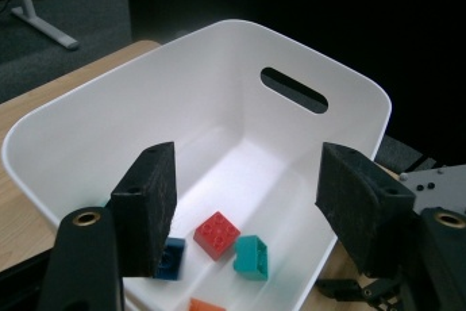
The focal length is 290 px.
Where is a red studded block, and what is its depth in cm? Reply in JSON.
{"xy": [216, 234], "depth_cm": 26.9}
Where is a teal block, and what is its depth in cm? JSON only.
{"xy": [251, 256], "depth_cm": 25.4}
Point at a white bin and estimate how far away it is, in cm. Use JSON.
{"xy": [68, 131], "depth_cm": 19.9}
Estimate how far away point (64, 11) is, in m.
1.762
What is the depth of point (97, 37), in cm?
163.5
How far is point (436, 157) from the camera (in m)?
1.154
